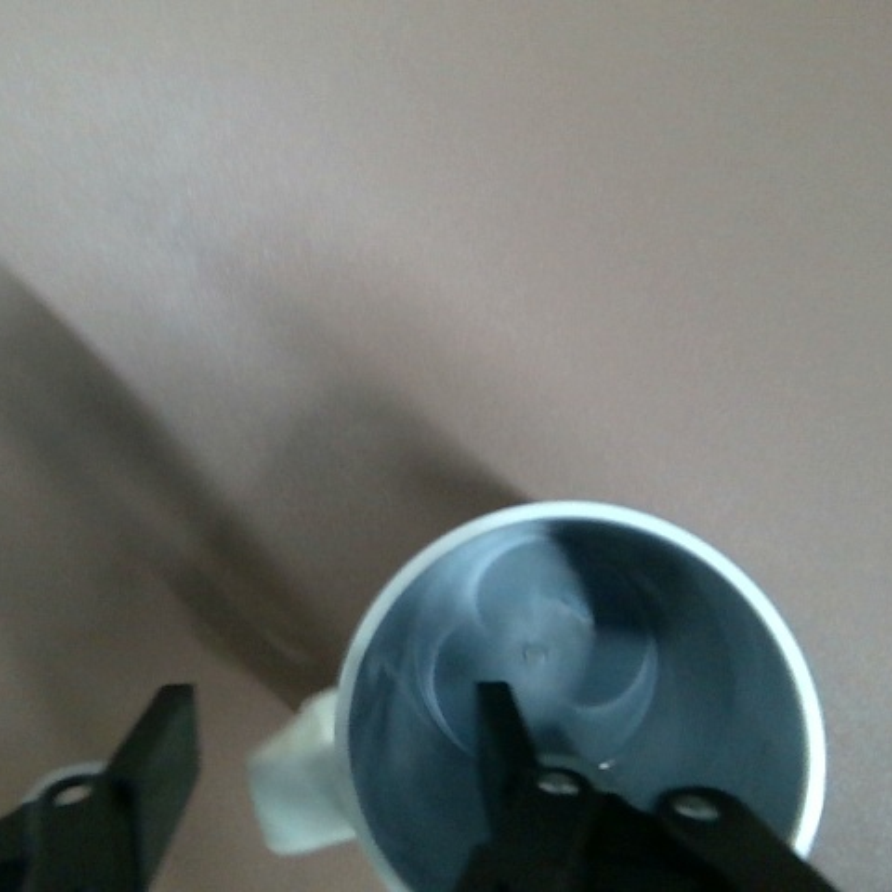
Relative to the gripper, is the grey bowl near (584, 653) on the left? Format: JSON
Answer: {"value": false}
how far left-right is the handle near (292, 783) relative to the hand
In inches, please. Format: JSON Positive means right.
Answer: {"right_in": -0.5}
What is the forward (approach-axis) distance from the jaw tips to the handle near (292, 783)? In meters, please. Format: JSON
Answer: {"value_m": 0.024}
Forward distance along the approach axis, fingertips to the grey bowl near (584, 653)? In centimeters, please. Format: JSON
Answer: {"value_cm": 3.3}
